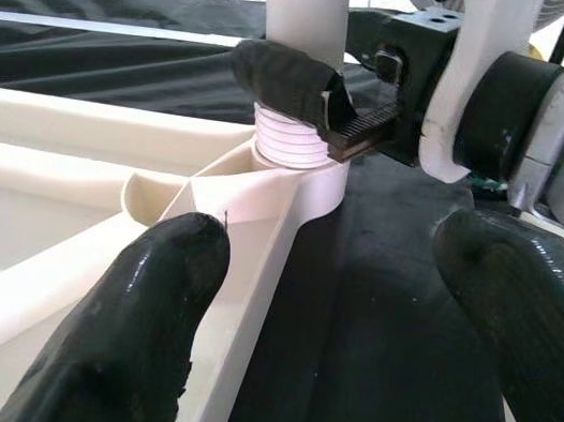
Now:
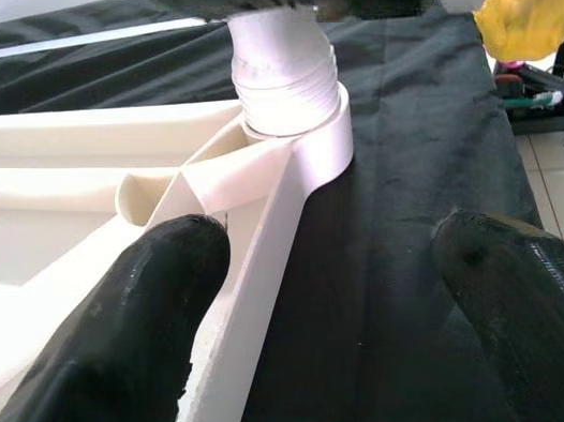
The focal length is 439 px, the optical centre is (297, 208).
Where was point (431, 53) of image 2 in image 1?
hidden
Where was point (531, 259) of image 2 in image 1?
on the gripper
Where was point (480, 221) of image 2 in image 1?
on the gripper
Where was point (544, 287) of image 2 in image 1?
on the gripper
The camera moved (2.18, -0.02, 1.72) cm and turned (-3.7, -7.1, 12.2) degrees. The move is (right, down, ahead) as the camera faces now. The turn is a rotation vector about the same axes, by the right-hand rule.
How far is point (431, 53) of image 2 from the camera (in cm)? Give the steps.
In image 1: hidden, so can't triangulate
Depth ≈ 31.2 cm
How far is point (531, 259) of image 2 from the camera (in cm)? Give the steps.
In image 1: it moves with the camera, so can't triangulate
Depth ≈ 7.1 cm
